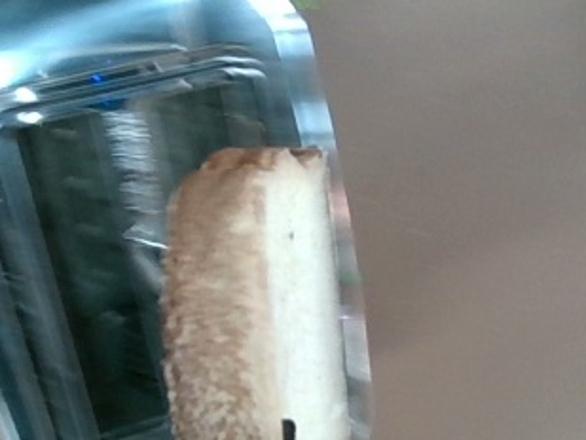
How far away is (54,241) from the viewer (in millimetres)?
283

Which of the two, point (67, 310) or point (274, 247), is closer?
point (274, 247)

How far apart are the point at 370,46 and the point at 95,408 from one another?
0.295m

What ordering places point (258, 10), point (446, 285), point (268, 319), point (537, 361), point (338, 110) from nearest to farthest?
1. point (268, 319)
2. point (258, 10)
3. point (338, 110)
4. point (446, 285)
5. point (537, 361)

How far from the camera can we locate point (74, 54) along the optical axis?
0.265 meters

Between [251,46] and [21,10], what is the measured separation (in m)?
0.085

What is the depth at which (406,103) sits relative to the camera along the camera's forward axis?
500 millimetres

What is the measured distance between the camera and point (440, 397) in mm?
566

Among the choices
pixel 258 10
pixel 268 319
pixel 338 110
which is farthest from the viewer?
pixel 338 110

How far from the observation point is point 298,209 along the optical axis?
16.0cm

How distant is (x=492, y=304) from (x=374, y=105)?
18.1 centimetres

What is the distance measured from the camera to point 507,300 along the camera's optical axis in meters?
0.559

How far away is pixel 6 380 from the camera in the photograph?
0.953ft

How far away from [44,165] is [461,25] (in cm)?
32.3

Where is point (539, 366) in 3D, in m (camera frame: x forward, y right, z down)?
(0.582, 0.193, 0.115)

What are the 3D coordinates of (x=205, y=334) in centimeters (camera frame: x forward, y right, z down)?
(13.8, -1.6, 2.1)

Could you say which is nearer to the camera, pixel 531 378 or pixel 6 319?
pixel 6 319

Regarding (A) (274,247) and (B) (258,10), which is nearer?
(A) (274,247)

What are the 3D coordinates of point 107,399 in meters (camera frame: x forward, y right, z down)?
(0.304, -0.076, 0.073)

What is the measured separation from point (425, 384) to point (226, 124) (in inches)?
13.30

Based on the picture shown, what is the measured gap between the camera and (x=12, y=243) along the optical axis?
10.97 inches

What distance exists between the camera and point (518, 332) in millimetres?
569

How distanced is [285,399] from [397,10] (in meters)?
0.382
